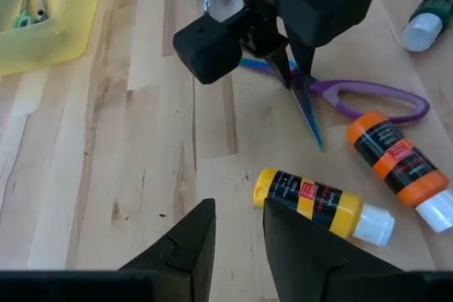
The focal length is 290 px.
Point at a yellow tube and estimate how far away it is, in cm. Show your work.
Pixel: (332, 208)
Opposite edges: (256, 182), (390, 231)
Size in the image = sqrt((390 - 256)^2 + (231 - 182)^2) = 143 px
Real size ≈ 9.8 cm
Depth = focal length * real size / size in the image = 290 * 9.8 / 143 = 19.9 cm
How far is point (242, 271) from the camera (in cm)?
23.0
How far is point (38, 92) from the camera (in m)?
0.394
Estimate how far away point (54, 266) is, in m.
0.271
